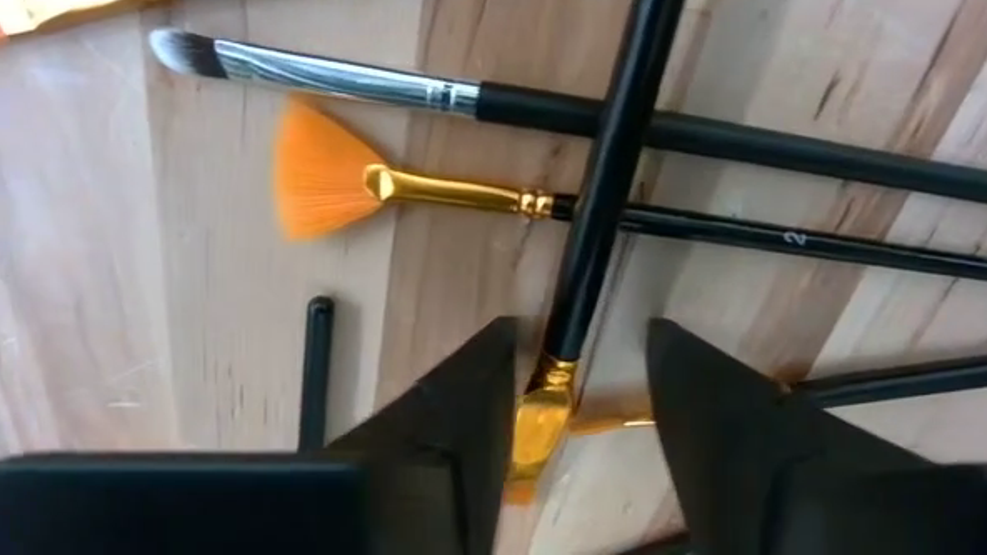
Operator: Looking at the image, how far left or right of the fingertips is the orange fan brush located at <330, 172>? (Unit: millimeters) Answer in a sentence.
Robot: To line the gripper up with the orange fan brush located at <330, 172>, it needs to move 45 millimeters to the left.
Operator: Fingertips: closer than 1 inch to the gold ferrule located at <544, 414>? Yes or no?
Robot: Yes.
